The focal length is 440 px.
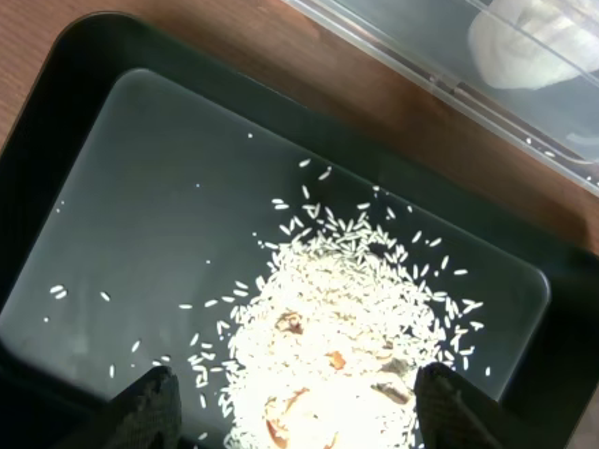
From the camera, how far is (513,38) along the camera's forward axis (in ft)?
0.543

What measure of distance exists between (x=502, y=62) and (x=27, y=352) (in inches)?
10.09

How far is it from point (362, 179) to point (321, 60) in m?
0.063

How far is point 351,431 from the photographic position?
8.58 inches

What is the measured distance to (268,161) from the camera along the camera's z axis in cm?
22.0

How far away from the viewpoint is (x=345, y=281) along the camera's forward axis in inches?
8.69

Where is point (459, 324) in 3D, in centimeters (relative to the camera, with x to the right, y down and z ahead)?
(8.2, 5.1, 22.6)

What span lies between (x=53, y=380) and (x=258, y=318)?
10.6 cm

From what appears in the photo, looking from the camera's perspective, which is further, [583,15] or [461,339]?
[461,339]

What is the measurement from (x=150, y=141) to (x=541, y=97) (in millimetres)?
180

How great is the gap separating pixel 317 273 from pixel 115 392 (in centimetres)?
11.7

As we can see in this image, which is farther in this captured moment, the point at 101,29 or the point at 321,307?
the point at 321,307

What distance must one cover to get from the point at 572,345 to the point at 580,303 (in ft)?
0.068

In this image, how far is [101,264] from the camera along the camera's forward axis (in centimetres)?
21.6

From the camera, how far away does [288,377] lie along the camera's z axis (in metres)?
0.216

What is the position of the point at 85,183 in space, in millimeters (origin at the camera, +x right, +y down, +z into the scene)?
(-105, -20, 215)

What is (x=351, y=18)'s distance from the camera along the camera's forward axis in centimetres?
21.9

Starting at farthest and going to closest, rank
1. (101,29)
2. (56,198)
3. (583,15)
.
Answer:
(56,198) > (101,29) > (583,15)

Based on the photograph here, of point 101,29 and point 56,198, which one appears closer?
point 101,29

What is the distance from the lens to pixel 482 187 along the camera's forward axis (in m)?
0.230

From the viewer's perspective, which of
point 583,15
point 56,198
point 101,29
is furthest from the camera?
point 56,198

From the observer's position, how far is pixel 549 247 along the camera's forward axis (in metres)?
0.205

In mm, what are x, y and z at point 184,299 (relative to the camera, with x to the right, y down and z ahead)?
(-57, 37, 218)
